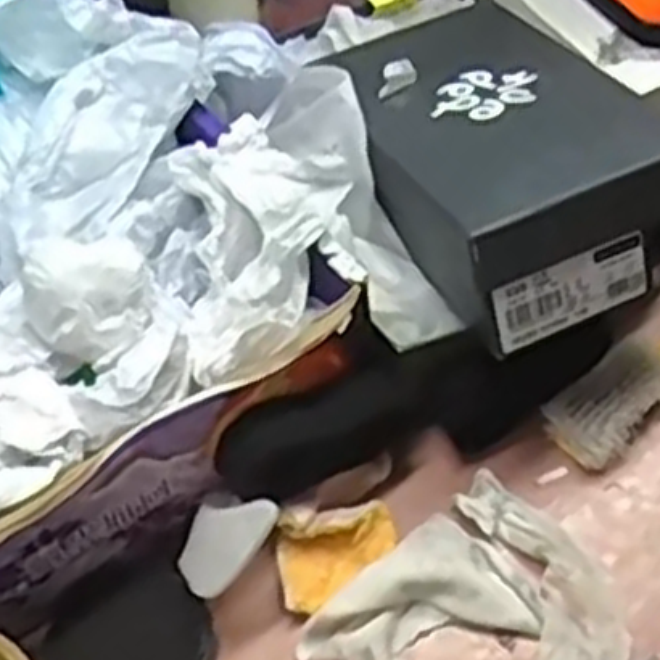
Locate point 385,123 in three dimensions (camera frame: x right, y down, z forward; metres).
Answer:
(0.037, -0.134, 0.751)

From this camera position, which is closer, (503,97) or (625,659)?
(625,659)

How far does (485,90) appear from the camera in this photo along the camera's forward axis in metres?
0.755

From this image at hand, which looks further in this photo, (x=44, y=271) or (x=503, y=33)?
(x=503, y=33)

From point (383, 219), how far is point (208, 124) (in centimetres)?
13.0

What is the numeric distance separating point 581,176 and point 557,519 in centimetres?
23.0

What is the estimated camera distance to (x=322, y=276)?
70.5 cm

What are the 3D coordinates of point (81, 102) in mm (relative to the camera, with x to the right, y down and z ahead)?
(-147, -136, 719)

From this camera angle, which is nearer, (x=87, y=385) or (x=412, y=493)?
(x=87, y=385)

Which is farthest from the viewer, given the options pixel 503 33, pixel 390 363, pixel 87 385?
pixel 503 33

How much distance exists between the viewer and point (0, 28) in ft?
2.418

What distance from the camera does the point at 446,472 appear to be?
0.765 metres

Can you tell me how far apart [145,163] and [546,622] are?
0.379 metres

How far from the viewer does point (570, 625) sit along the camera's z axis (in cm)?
69.1

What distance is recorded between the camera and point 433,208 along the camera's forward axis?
0.681 metres

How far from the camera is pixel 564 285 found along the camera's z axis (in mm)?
671

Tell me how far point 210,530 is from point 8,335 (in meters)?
0.160

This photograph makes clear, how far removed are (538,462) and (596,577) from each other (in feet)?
0.312

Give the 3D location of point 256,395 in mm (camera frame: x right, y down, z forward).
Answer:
(-41, 39, 678)

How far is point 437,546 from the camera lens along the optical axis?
0.713m

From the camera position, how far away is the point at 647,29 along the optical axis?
2.776 ft

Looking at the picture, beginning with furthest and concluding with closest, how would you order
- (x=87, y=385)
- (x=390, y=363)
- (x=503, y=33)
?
(x=503, y=33), (x=390, y=363), (x=87, y=385)

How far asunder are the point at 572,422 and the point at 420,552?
0.460ft
